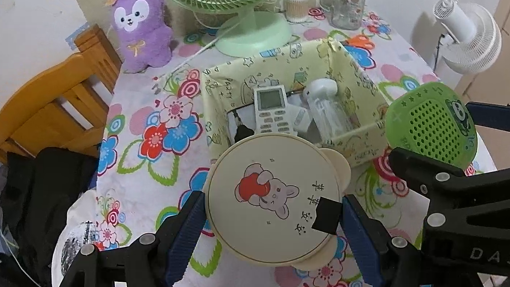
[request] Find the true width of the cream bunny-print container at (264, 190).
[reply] approximately 61 millimetres
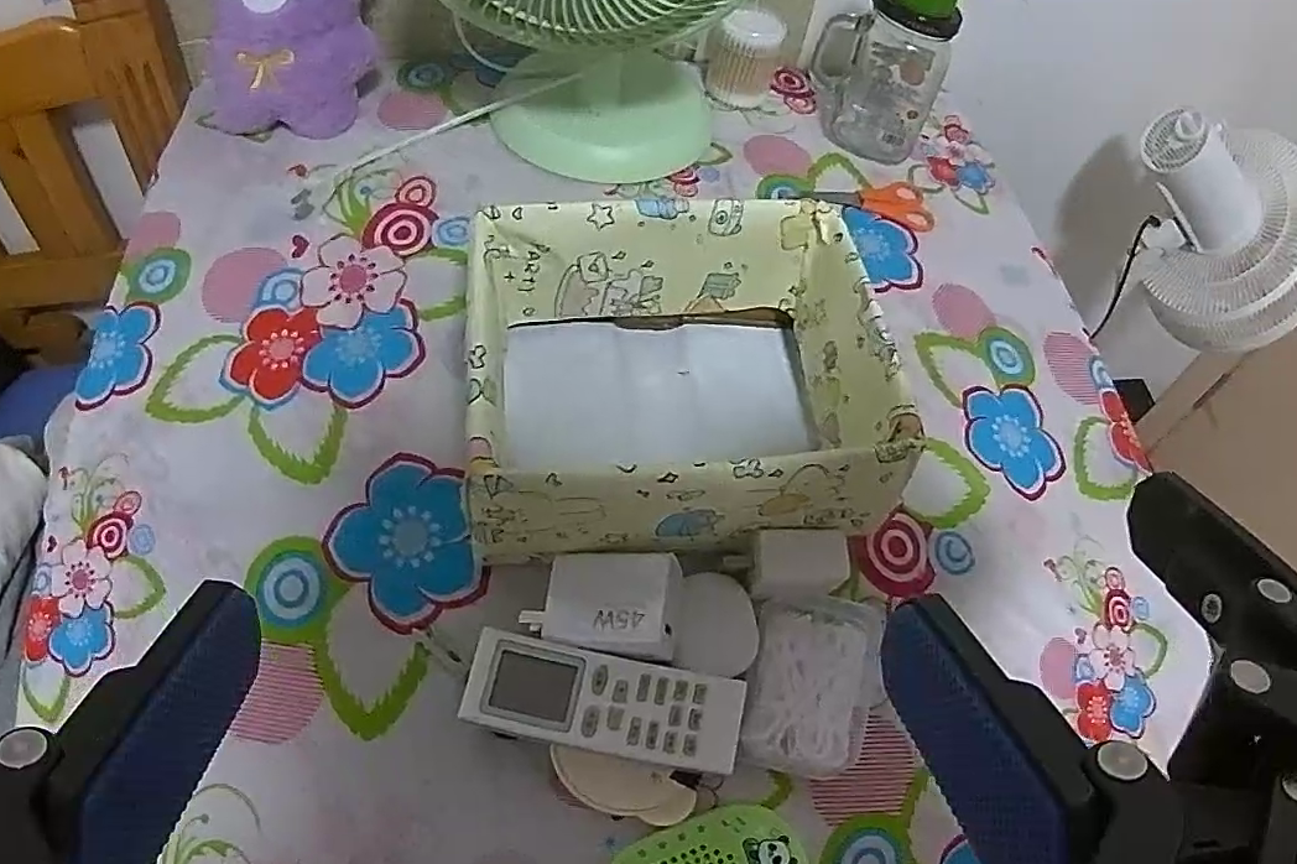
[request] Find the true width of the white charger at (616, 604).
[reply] approximately 60 millimetres
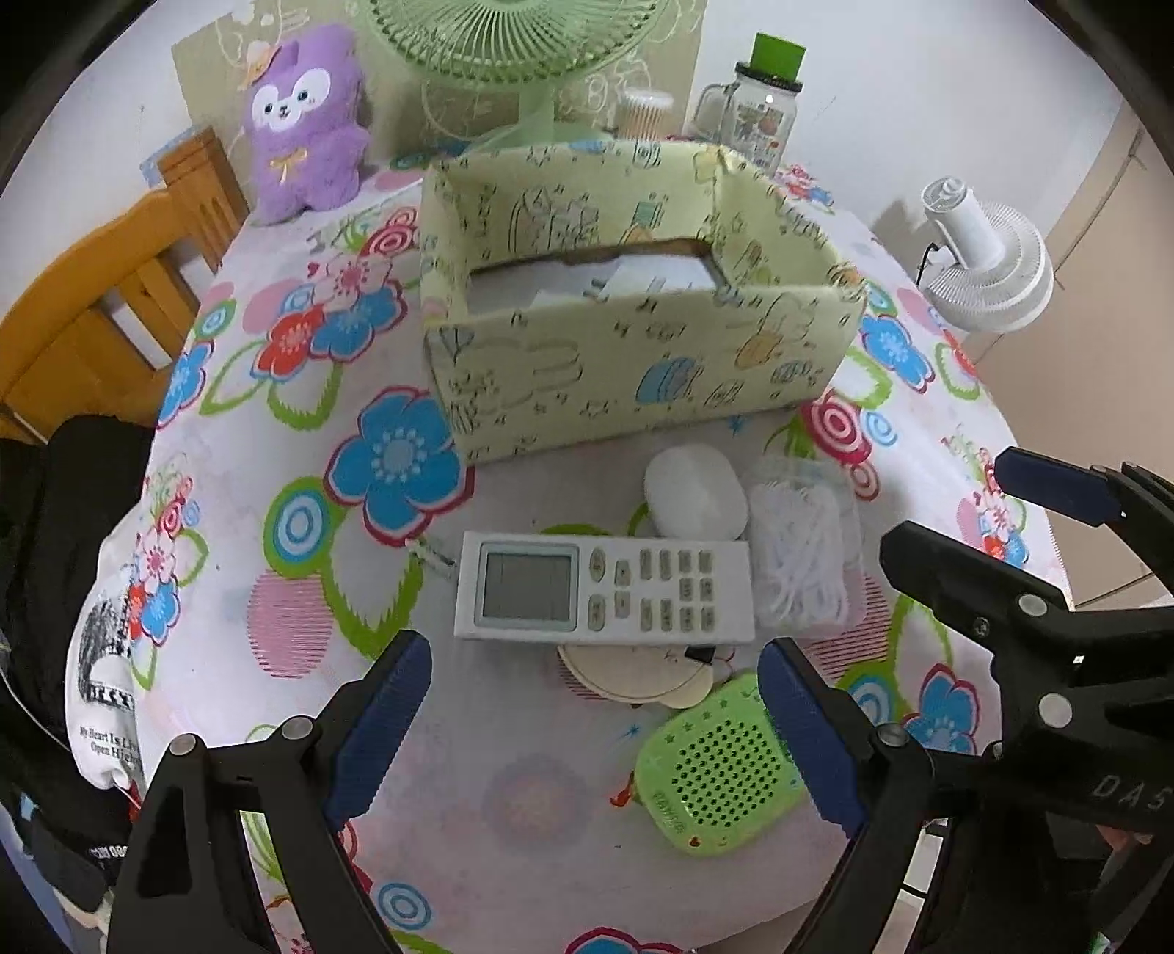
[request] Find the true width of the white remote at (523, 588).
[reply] approximately 43 millimetres
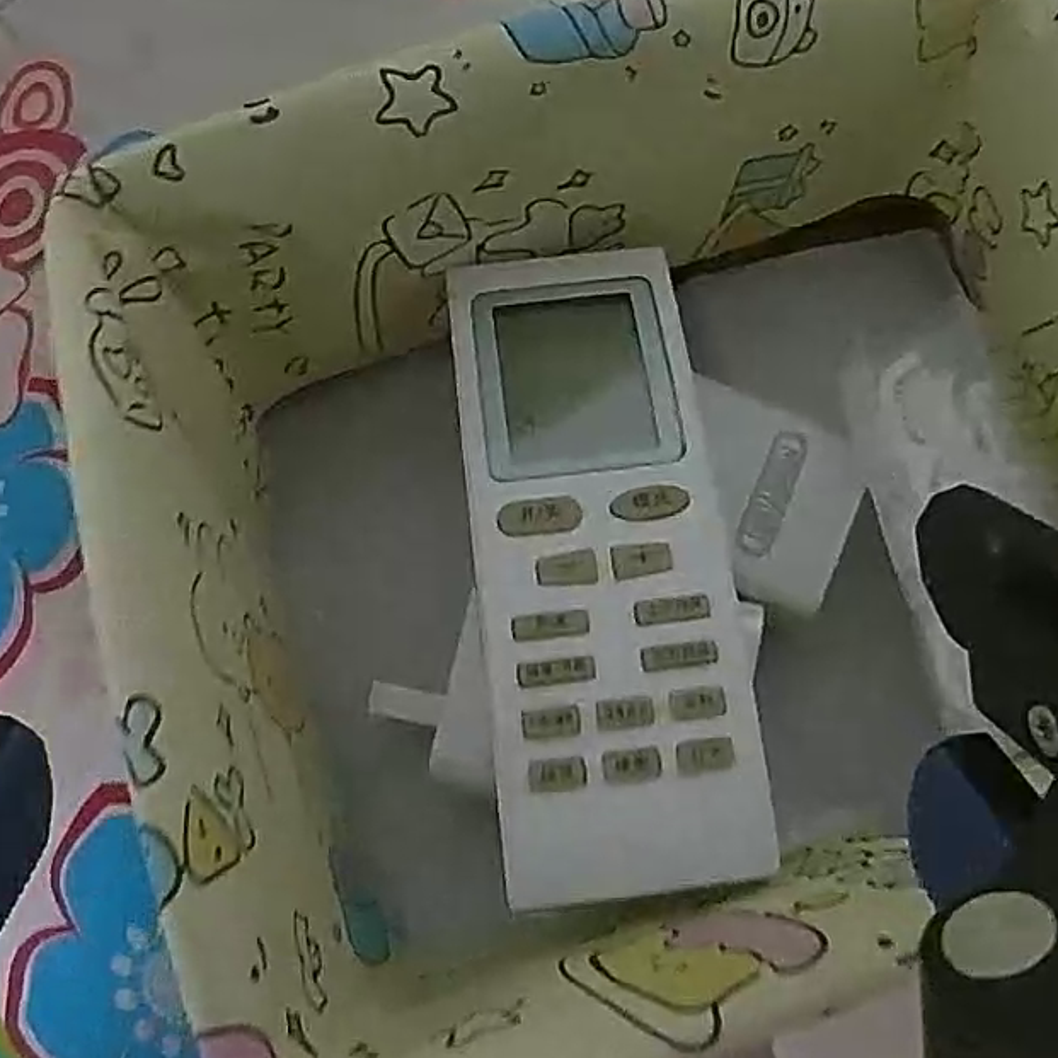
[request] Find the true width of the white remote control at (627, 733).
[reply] approximately 43 millimetres
